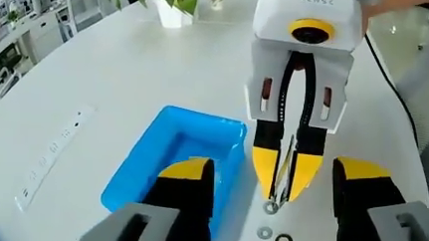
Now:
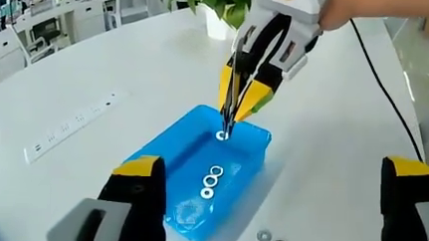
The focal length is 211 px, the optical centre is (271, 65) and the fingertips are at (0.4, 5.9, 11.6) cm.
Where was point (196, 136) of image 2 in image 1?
[171, 139]
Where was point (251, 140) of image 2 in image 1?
[226, 134]
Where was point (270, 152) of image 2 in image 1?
[249, 141]
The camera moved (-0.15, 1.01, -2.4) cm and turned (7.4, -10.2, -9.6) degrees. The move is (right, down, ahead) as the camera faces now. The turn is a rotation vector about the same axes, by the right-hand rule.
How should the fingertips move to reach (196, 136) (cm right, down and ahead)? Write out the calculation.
Same point in image 1: (171, 139)
Lens distortion: noticeable, but triangulation still works here
Without the rotation = (171, 139) rotated by (-7.4, 10.2, 9.6) degrees = (198, 150)
Parallax in y = 150 − 136 = 14 px
Pixels from centre = 150 − 65 = 85 px
Depth = (focal length × move down − pixels from centre × move ahead) ÷ parallax = (211 × 1.01 − 85 × (-2.4)) ÷ 14 = (213.11 − (-204)) ÷ 14 = 417.11 ÷ 14 = 29.8 cm
Right of the camera ≈ -11.6 cm
Down from the camera ≈ 11.1 cm
Offset = (right, down, depth) − fingertips = (-11.6, 11.1, 29.8) − (0.4, 5.9, 11.6) = (-12.0, 5.2, 18.2) cm
Would the fingertips close on that exact spot? no
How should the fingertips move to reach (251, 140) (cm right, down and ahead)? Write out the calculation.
Same point in image 1: (226, 134)
Lens distortion: too large to triangulate
Depth ≈ 27.3 cm
Right of the camera ≈ -2.8 cm
Down from the camera ≈ 10.3 cm
Offset = (right, down, depth) − fingertips = (-2.8, 10.3, 27.3) − (0.4, 5.9, 11.6) = (-3.2, 4.4, 15.7) cm
Would the fingertips close on that exact spot? no
